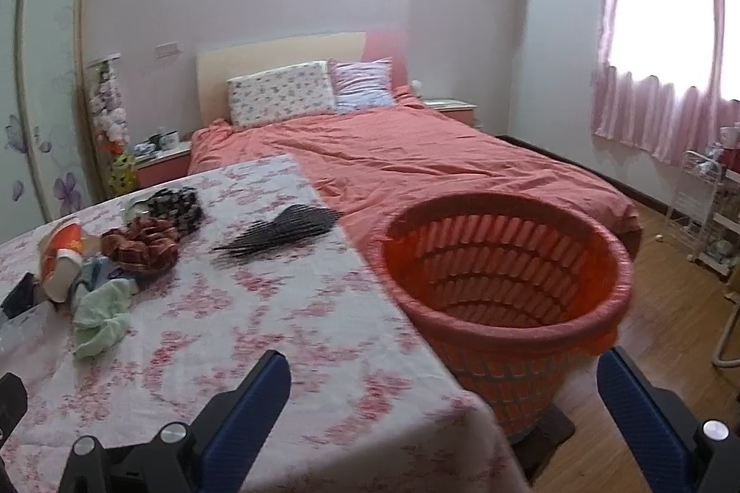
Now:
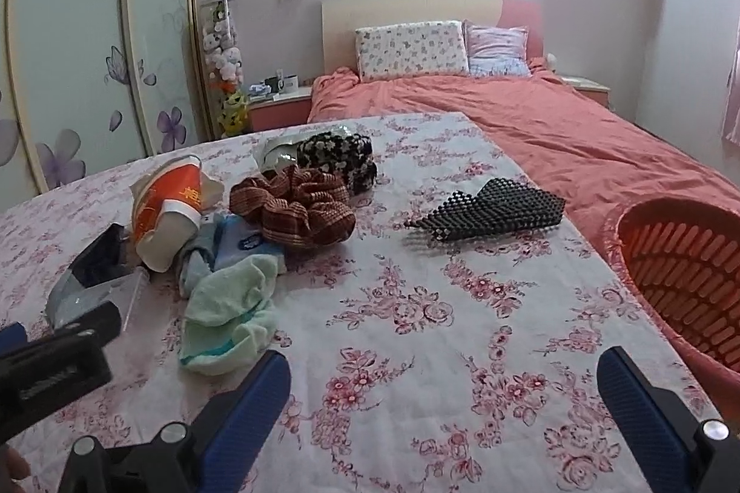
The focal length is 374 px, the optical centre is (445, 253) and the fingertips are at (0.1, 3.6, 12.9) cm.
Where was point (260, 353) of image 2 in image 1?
[117, 340]
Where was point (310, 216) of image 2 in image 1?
[148, 250]
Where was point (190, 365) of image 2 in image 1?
[77, 353]
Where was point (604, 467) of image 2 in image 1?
[312, 389]
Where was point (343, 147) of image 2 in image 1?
[174, 199]
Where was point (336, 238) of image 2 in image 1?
[166, 263]
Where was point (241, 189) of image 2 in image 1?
[106, 237]
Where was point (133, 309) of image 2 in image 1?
[44, 326]
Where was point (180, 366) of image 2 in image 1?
[74, 358]
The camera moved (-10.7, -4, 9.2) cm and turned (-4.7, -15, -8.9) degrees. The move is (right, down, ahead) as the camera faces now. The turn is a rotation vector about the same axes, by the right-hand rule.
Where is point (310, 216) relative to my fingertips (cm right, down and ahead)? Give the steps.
Same point in image 1: (148, 250)
Lens distortion: too large to triangulate
Depth by eye: about 23.9 cm
Right of the camera: about -9.1 cm
Down from the camera: about -2.4 cm
From the fingertips = (right, down, depth) - fingertips = (-9.1, -2.4, 23.9) - (0.1, 3.6, 12.9) = (-9.2, -6.0, 11.0) cm
Between the fingers? no
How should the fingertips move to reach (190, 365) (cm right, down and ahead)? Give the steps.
Same point in image 1: (77, 353)
Lens distortion: large, but it has little effect on this depth
Corrected for the turn = (77, 353) rotated by (4.7, 15, 8.9) degrees = (229, 266)
Shift in y = 266 - 365 = -99 px
Pixels from centre = 266 - 253 = 13 px
Depth = (focal length * move down - pixels from centre * move ahead) / shift = (374 * (-4) - 13 * 9.2) / (-99) = (-1496 - 119.6) / (-99) = -1615.6 / (-99) = 16.3 cm
Right of the camera: about -14.0 cm
Down from the camera: about 6.2 cm
From the fingertips = (right, down, depth) - fingertips = (-14.0, 6.2, 16.3) - (0.1, 3.6, 12.9) = (-14.1, 2.6, 3.4) cm
Between the fingers? no
